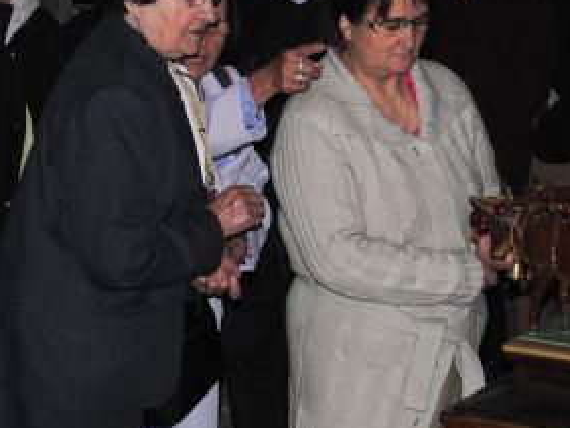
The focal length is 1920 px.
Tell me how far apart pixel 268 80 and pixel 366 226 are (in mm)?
693

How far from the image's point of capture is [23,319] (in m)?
3.68

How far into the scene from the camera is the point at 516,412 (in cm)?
351

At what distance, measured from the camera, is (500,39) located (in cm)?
583

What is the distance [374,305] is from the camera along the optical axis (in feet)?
12.7

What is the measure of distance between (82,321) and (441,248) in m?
0.77

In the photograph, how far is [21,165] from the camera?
4897mm

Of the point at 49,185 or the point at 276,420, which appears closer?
the point at 49,185

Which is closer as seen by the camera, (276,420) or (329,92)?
(329,92)

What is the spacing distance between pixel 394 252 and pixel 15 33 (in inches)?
59.4

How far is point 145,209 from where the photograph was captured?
11.9ft

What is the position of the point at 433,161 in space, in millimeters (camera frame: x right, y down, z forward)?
(305, -109, 3963)

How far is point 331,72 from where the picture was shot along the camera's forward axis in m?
3.96

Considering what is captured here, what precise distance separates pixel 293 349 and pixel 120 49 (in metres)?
0.77

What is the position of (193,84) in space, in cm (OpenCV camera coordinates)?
(-20, -28, 409)

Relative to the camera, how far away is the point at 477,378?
3994 millimetres

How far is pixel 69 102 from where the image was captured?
367cm

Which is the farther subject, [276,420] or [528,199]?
[276,420]

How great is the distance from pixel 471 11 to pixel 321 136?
6.94 feet

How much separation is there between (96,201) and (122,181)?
6 cm

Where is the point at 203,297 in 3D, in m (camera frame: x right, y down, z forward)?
(-0.17, 0.17, 4.03)
